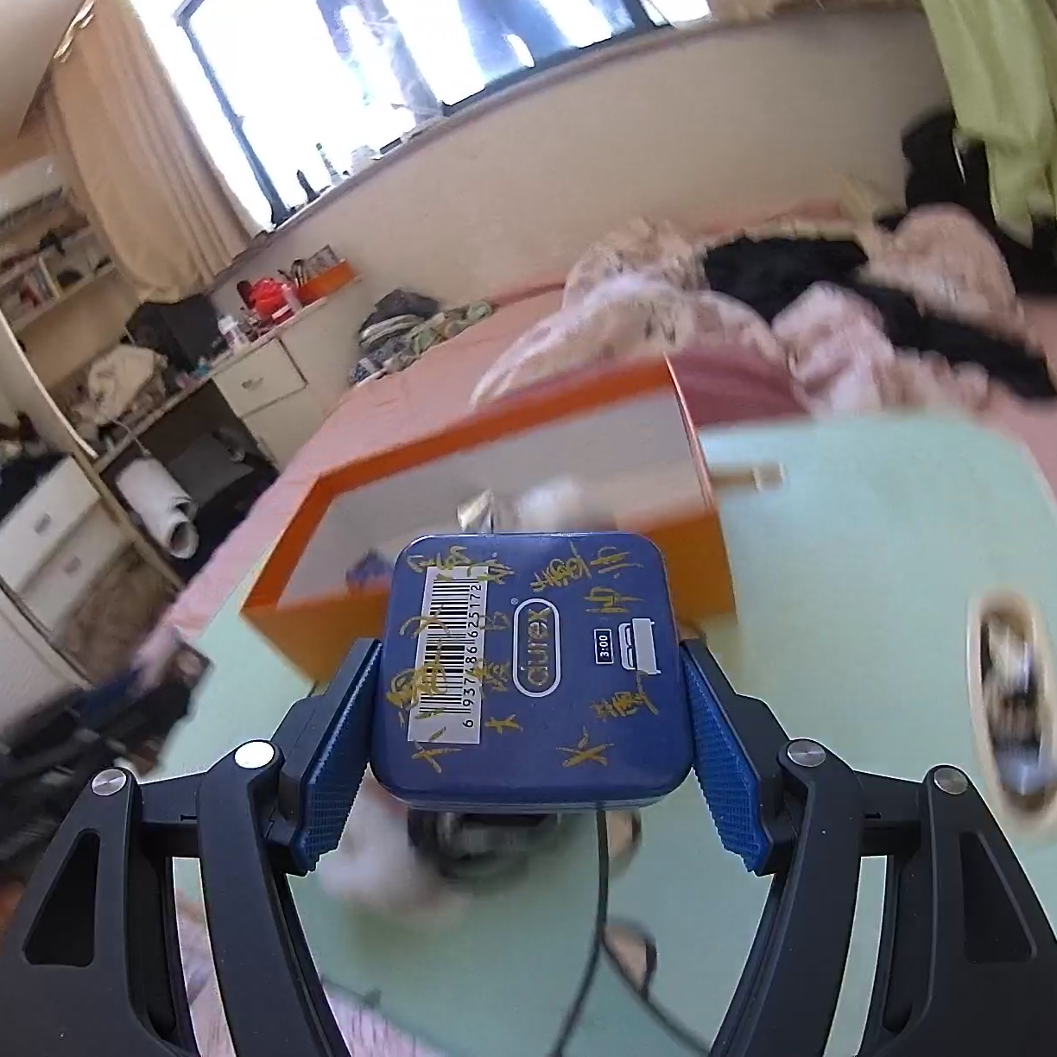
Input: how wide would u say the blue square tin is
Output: 0.059 m.
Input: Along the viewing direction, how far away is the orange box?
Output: 0.196 m.
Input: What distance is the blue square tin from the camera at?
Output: 0.099 m.
